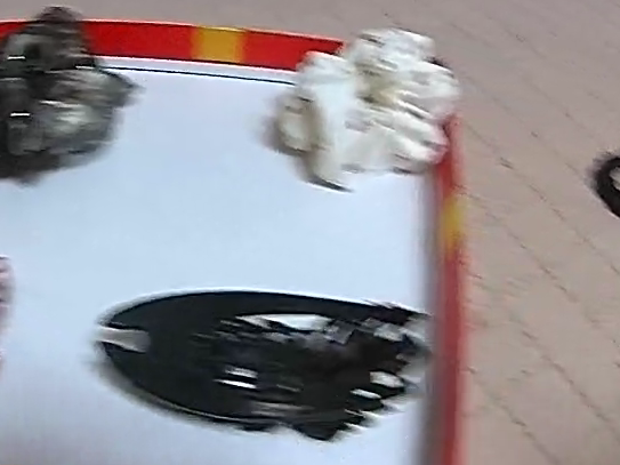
the white scrunchie at (x=369, y=106) - width - 8.9 cm
the red-rimmed tray at (x=236, y=215) depth (from camera) - 31.1 cm
camera-to-white scrunchie at (x=369, y=106) distance - 32.1 cm
